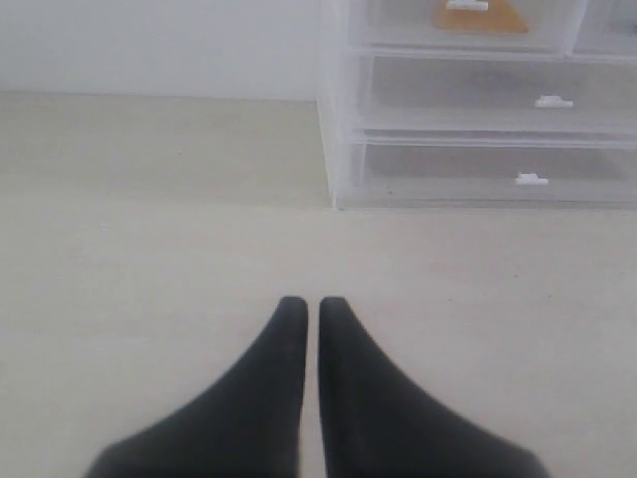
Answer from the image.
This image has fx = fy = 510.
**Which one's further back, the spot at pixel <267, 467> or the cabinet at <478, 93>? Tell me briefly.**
The cabinet at <478, 93> is further away.

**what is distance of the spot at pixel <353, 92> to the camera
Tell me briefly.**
Around 41.3 cm.

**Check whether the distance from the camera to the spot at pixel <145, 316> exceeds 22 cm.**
Yes.

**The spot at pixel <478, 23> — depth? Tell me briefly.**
The spot at pixel <478, 23> sits about 37.8 cm away.

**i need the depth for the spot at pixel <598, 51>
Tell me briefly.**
Somewhere near 39.5 cm.

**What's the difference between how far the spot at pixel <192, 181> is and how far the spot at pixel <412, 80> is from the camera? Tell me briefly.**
It's 9.5 cm deeper.

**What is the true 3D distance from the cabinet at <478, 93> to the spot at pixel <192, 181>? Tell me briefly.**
It comes to 27.6 cm.

